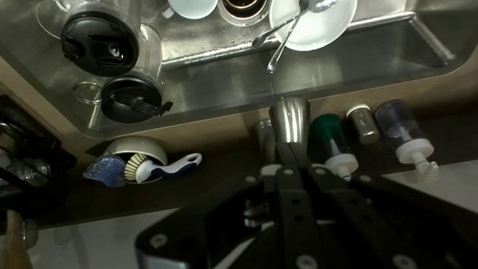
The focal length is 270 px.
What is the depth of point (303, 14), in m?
0.563
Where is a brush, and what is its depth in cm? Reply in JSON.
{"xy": [142, 170], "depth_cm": 55.0}
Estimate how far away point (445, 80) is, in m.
0.501
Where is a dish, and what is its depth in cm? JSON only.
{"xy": [312, 36], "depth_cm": 59.6}
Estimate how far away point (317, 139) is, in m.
0.576
